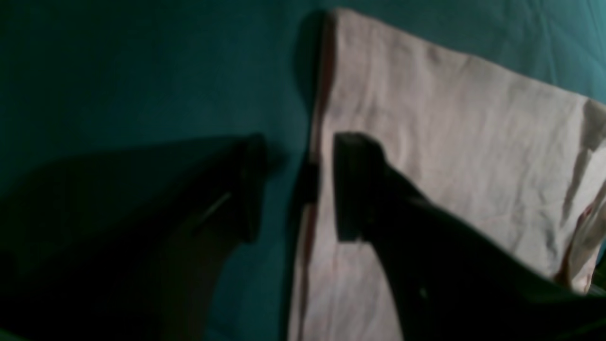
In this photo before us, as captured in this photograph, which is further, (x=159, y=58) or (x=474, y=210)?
(x=474, y=210)

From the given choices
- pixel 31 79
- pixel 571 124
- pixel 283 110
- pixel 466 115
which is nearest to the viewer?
pixel 31 79

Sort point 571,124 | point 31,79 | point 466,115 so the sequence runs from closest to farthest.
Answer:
point 31,79 → point 466,115 → point 571,124

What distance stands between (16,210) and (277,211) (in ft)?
0.320

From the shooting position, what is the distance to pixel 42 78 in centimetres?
8.1

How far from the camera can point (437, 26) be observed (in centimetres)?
14.4

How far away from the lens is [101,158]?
9.4 centimetres

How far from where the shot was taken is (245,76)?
0.108m

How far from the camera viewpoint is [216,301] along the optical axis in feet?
0.436

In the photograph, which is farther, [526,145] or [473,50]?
[526,145]

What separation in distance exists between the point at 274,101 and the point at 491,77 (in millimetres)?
160

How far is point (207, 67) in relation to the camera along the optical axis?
100 mm

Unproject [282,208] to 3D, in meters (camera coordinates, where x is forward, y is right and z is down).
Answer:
(0.135, -0.013, 0.019)

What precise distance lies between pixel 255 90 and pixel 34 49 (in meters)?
0.071

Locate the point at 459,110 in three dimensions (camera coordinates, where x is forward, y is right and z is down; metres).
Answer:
(0.173, 0.103, -0.042)

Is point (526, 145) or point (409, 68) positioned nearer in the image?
point (409, 68)

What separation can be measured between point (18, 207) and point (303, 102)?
114mm

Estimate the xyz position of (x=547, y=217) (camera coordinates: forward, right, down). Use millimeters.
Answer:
(293, 276, 51)

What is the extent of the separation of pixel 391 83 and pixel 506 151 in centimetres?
14.5

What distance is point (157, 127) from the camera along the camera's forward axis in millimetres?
99

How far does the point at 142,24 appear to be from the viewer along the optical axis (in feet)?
0.289

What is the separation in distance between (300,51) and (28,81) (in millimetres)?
96

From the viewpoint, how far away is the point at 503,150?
0.698 feet
